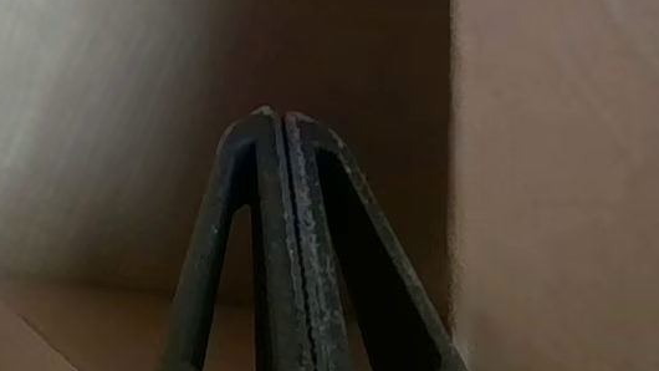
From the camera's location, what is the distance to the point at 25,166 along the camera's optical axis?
0.608 feet

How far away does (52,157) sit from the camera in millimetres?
191

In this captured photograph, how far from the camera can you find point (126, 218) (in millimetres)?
216

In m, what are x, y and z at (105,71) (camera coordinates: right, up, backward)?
(-0.058, 0.029, -0.196)

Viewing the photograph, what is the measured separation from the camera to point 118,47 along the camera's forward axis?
197 millimetres

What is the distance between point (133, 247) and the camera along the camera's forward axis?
8.74 inches

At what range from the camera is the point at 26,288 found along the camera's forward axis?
193 millimetres

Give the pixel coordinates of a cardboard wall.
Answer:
(658, 153)

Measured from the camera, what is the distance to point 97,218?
0.21 m

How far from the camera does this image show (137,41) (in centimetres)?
20.1

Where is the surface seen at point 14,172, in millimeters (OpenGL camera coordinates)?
(-76, 3, -183)
